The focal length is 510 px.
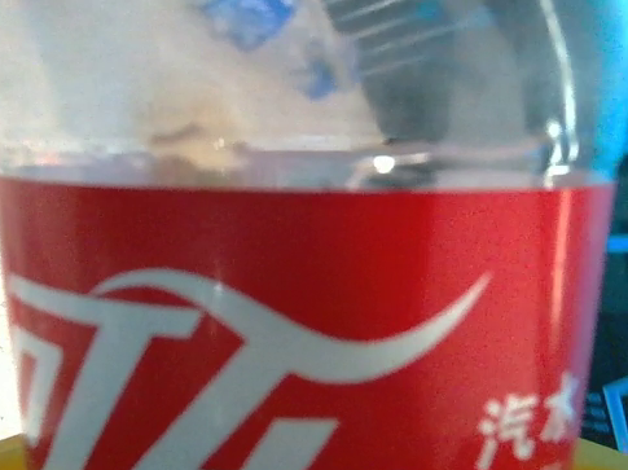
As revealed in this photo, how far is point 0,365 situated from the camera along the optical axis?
241 millimetres

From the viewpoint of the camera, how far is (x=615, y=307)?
0.550 meters

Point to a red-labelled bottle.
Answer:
(304, 365)

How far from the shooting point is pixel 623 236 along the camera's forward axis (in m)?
0.485

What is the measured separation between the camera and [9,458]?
0.222 feet
